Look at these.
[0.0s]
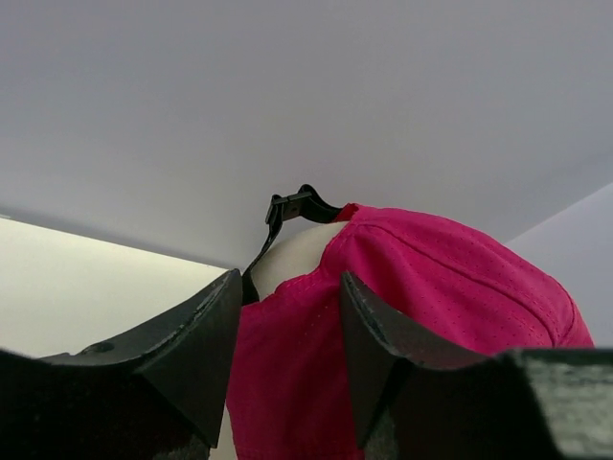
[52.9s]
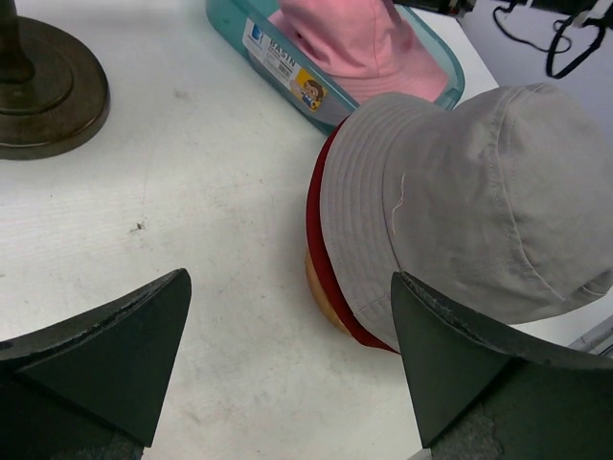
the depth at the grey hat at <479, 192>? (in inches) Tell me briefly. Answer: I'd say 8.7 inches.
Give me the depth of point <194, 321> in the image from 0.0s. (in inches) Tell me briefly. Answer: About 3.6 inches.
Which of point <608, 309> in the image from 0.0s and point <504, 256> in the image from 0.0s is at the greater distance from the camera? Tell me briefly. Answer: It would be point <608, 309> in the image from 0.0s.
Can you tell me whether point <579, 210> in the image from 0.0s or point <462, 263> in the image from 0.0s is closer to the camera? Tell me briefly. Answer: The closer one is point <462, 263> in the image from 0.0s.
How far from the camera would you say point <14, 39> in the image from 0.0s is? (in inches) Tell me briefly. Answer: It's 13.3 inches away.
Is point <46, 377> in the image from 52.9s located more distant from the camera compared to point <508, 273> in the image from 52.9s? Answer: No.
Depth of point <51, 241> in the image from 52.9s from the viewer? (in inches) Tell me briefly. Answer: It's roughly 12.3 inches from the lens.
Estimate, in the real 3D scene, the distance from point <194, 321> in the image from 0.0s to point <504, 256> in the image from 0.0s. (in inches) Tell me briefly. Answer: 5.6 inches
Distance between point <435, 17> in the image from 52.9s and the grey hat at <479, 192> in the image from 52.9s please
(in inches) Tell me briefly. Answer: Best guess: 26.8 inches.
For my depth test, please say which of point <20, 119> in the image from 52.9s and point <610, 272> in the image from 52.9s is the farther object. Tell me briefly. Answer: That's point <20, 119> in the image from 52.9s.
